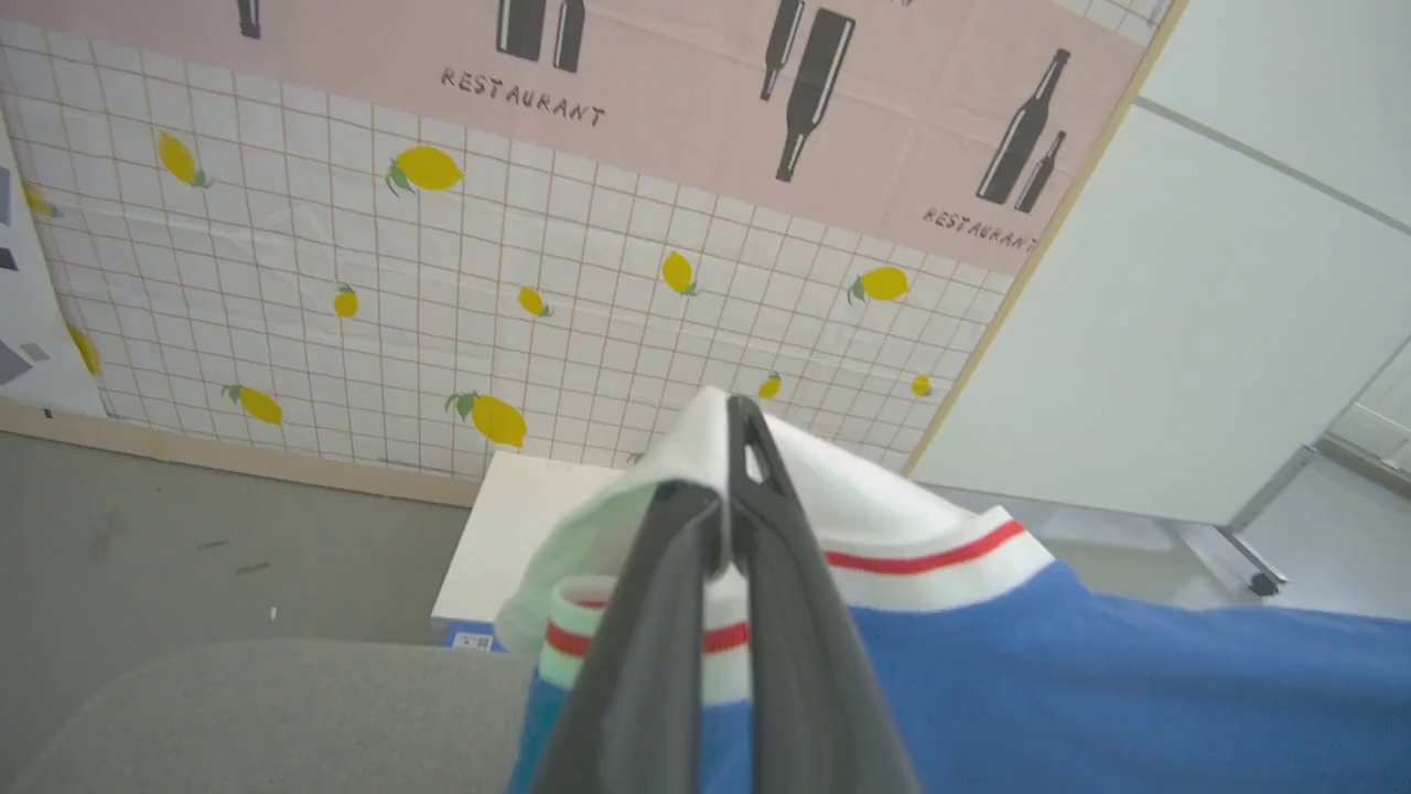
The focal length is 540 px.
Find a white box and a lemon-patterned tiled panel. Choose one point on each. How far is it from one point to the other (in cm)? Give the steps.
White box: at (519, 530), depth ≈ 74.6 cm
Lemon-patterned tiled panel: at (442, 309), depth ≈ 71.2 cm
Difference across the image ≈ 31.9 cm
Depth difference = 74.6 − 71.2 = 3.4 cm
Total distance = √(difference across the image² + depth difference²) = √(31.9² + 3.4²) = 32.1 cm
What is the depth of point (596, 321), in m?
0.740
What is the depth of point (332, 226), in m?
0.642
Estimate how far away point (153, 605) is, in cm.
66.1
